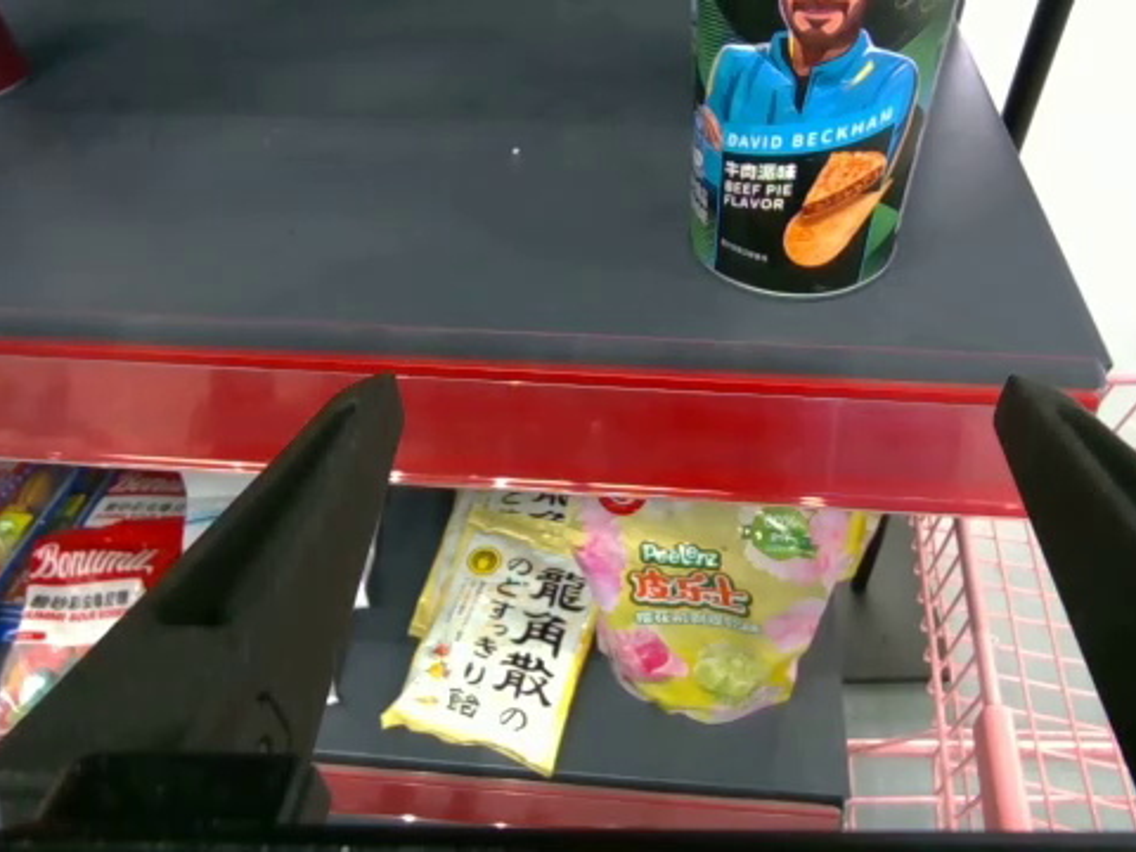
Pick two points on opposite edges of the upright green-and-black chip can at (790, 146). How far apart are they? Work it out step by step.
Physical size ~ 5.9 cm
Endpoints: (694, 144), (917, 150)
Size in pixels = sqrt((917 - 694)**2 + (150 - 144)**2) = 223 px
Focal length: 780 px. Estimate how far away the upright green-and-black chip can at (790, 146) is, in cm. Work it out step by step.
Depth = focal length * physical size / size in pixels = 780 * 5.9 / 223 = 20.6 cm
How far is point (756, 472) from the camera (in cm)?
22.9
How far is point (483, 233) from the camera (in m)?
0.262
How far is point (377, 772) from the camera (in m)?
0.556
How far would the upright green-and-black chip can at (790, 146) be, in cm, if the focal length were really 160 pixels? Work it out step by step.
Depth = focal length * physical size / size in pixels = 160 * 5.9 / 223 = 4.2 cm
